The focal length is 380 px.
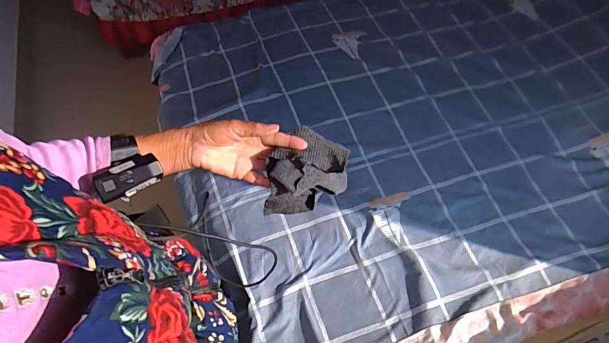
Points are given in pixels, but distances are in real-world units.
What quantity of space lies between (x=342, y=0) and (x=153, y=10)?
2.949 feet

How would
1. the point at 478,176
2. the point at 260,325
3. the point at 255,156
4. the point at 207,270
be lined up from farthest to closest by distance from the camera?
the point at 478,176 → the point at 260,325 → the point at 255,156 → the point at 207,270

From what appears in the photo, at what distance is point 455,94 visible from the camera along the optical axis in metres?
1.07

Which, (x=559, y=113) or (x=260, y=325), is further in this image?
(x=559, y=113)

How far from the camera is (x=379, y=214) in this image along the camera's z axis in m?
0.88

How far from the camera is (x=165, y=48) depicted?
1.15 meters

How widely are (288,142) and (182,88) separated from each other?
649mm

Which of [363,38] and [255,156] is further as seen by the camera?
[363,38]

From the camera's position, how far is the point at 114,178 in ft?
1.35

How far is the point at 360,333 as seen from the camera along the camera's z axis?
2.526 feet

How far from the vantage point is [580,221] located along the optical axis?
35.83 inches

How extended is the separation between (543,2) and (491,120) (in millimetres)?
561

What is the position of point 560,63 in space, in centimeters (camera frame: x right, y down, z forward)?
(76.3, -32.1, 114.1)

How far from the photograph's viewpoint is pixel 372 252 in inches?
33.38

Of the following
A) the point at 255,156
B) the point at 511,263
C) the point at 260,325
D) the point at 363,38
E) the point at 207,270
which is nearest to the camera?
the point at 207,270

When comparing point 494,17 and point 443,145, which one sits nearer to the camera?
point 443,145

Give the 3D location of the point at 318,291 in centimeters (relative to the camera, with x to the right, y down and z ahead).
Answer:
(3.1, 25.6, 81.2)

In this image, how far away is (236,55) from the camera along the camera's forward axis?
3.721 ft

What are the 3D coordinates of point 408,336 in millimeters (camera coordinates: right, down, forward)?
(206, 327, 759)

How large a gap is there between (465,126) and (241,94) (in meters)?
0.60

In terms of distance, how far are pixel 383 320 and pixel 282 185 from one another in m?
0.44

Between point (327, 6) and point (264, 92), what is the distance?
1.435 feet

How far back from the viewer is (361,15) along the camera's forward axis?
48.54 inches
